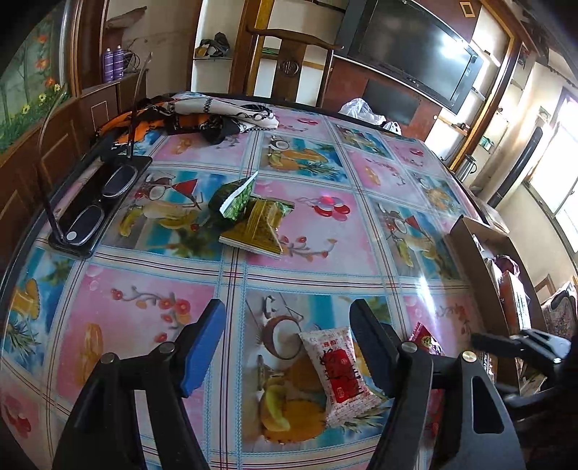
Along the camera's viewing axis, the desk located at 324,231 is 22.8 centimetres out.
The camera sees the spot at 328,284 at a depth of 18.9 centimetres.
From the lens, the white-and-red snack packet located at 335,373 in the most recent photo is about 12.5 centimetres away.
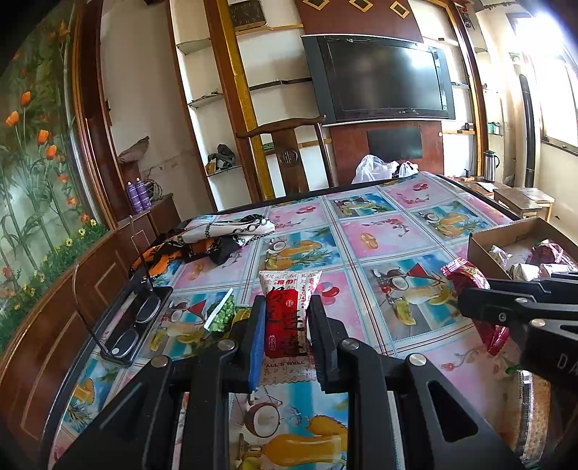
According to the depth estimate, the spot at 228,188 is 149.4 centimetres from the camera.
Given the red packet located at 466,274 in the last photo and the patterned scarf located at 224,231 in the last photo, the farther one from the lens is the patterned scarf.
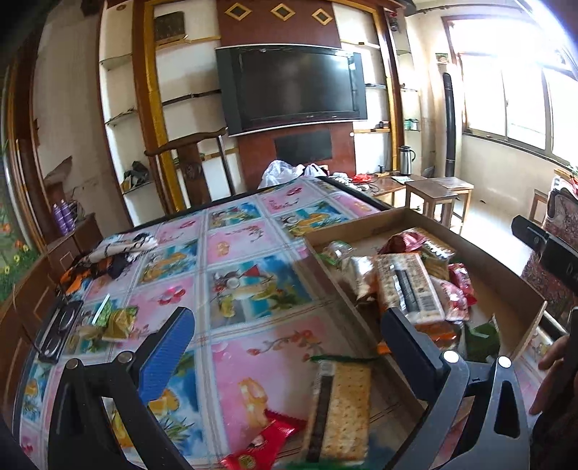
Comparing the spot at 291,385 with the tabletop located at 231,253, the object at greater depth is the tabletop located at 231,253.
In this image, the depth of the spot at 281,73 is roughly 127.2 centimetres.
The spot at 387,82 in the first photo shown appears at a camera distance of 120.0 centimetres.
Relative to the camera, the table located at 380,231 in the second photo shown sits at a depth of 36.1 centimetres.
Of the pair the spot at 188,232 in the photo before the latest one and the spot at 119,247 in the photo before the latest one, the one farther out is the spot at 119,247 in the photo before the latest one.
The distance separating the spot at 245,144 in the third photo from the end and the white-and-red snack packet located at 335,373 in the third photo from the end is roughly 31.4 centimetres.
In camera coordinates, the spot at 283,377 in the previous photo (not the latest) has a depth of 9.4 centimetres.
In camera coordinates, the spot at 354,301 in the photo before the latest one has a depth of 23.9 centimetres.
